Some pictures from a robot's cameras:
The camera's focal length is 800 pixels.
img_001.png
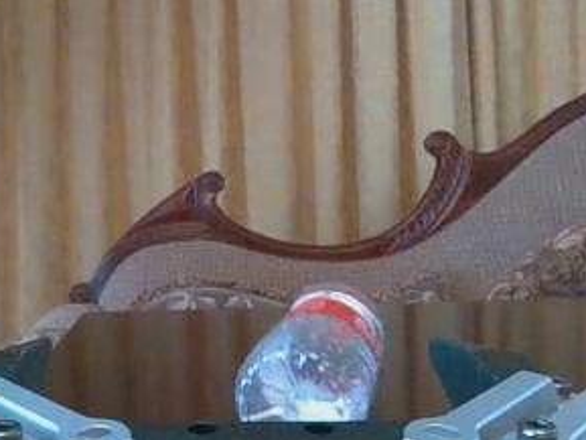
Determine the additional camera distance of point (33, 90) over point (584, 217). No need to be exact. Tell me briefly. Approximately 2 feet.
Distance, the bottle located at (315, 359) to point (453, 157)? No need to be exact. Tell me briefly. Looks like 5 feet.
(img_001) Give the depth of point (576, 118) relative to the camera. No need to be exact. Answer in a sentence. It's 6 feet away.
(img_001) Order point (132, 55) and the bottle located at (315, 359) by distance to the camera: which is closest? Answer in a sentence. The nearer one is the bottle located at (315, 359).
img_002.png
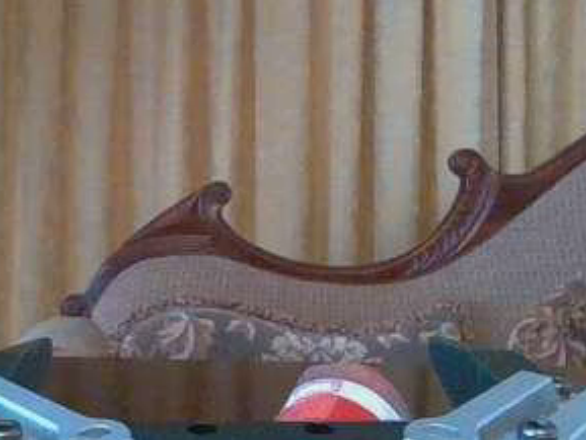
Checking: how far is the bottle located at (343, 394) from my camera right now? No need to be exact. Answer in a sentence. It's 1 foot away.
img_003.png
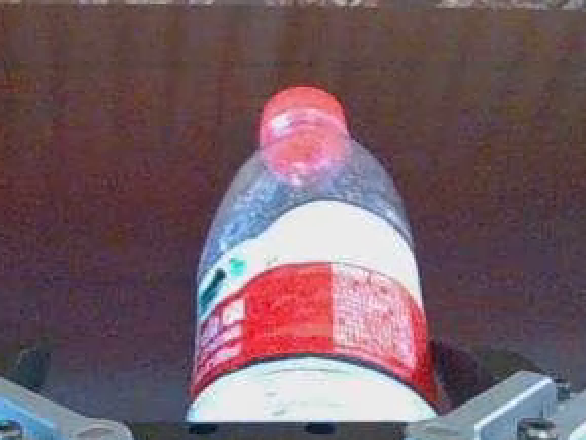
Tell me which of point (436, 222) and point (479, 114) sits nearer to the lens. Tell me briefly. Looks like point (436, 222).
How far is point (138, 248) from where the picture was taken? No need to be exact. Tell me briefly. Around 1 foot.
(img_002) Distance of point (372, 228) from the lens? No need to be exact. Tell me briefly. About 8 feet.
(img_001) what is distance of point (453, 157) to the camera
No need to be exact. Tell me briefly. Estimated at 6 feet.
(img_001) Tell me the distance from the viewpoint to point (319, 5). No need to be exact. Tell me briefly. 8 feet, roughly.
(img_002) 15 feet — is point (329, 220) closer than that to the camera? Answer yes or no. yes
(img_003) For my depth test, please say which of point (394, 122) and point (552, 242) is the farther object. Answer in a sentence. Point (394, 122) lies farther out.
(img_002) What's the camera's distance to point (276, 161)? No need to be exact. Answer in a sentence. I'd say 8 feet.
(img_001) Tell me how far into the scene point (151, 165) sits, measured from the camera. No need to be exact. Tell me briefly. Depth: 8 feet.
